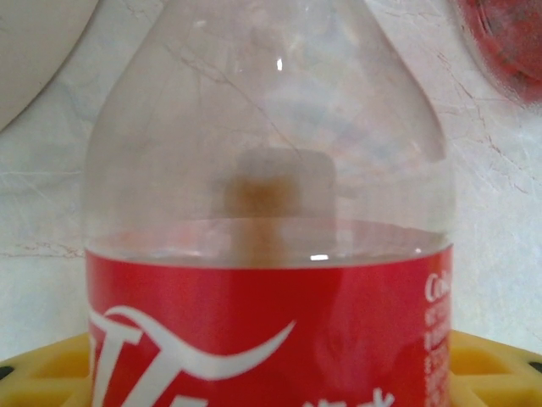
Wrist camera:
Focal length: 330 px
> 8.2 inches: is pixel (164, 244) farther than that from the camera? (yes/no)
No
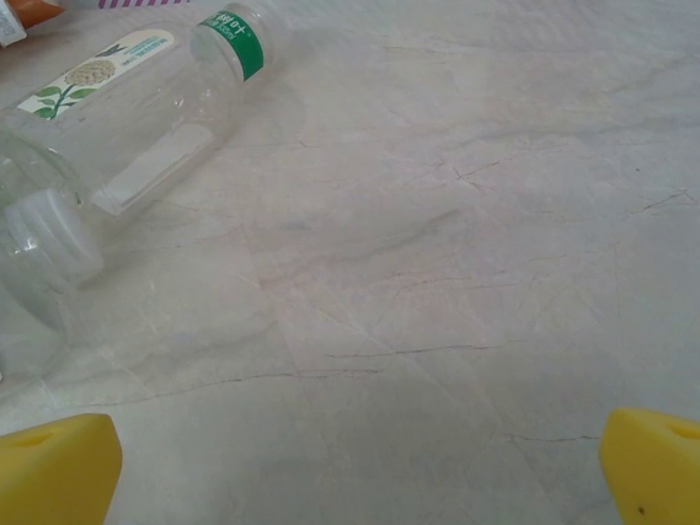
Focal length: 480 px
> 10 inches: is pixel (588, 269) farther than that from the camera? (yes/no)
No
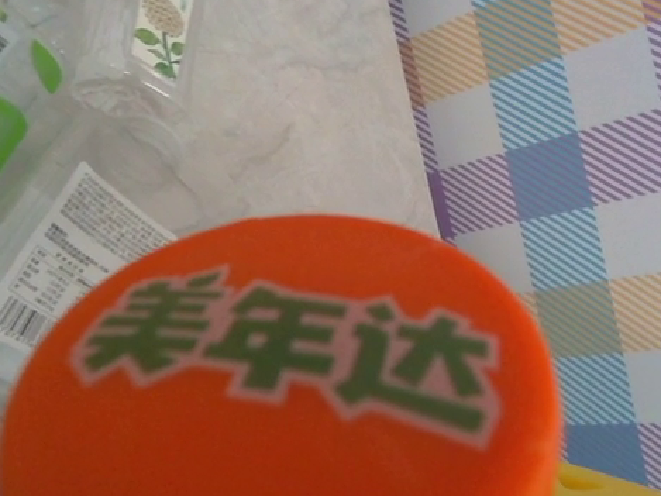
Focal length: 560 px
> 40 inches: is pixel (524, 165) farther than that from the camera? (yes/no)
No
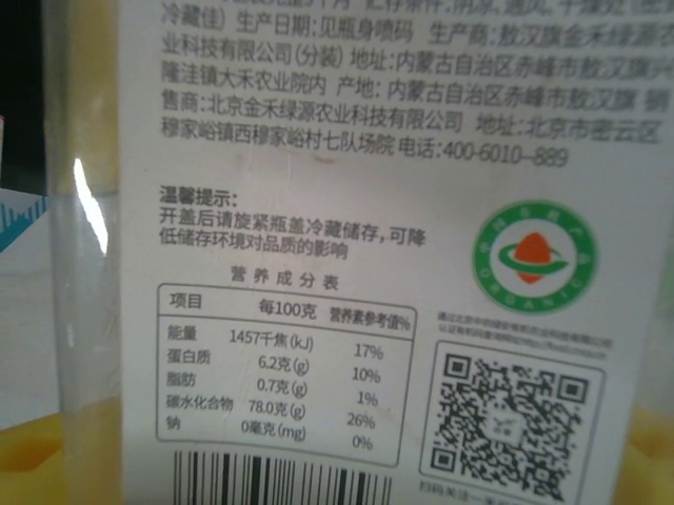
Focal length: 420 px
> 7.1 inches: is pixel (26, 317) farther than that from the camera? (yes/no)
Yes
